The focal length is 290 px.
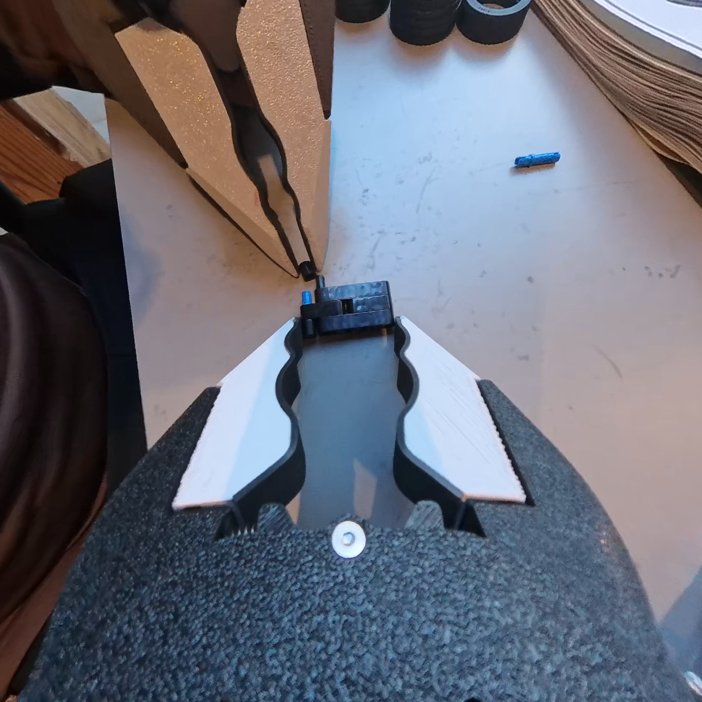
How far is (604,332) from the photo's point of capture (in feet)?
0.485

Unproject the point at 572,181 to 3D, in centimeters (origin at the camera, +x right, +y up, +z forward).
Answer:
(12.6, 9.6, 16.7)

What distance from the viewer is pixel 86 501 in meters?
0.213

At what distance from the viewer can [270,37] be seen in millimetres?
106

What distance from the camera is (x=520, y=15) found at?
0.591ft

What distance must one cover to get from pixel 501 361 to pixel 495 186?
0.335 ft

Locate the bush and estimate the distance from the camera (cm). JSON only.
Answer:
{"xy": [307, 269], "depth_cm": 15.6}

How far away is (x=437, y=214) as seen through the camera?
0.167m

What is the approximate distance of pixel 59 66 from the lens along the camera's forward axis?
0.610 ft

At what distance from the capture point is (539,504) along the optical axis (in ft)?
0.201

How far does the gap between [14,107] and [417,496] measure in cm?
94.0

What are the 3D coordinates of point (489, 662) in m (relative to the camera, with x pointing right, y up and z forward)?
(0.018, -0.041, 0.039)

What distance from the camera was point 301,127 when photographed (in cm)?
12.0

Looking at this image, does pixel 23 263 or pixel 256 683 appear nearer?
pixel 256 683

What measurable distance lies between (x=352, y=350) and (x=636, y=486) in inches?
5.61

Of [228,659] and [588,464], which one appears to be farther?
[588,464]

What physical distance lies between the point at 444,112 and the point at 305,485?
0.752 feet

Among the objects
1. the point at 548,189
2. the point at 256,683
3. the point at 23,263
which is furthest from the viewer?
the point at 23,263
